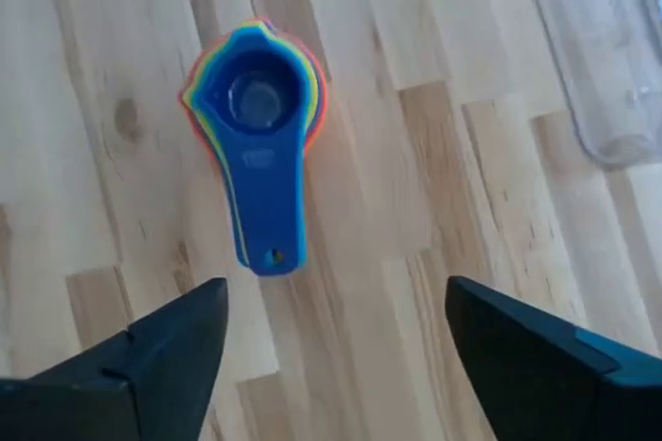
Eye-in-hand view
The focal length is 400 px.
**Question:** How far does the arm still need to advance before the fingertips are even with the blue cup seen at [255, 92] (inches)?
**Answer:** Approximately 5.8 in.

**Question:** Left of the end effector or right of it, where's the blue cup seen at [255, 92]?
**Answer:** I'd say left.

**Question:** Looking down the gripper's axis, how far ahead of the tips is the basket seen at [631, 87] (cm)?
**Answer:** About 22.4 cm along the axis.

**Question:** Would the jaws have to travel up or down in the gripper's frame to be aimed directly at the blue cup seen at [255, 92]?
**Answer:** Move up.

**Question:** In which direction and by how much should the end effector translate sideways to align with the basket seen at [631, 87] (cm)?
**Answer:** From here, 23.8 cm right.

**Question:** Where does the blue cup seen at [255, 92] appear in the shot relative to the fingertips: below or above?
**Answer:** The blue cup seen at [255, 92] appears above the fingertips in the shot.

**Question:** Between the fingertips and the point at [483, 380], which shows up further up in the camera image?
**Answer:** In the camera image, the fingertips appear further up.

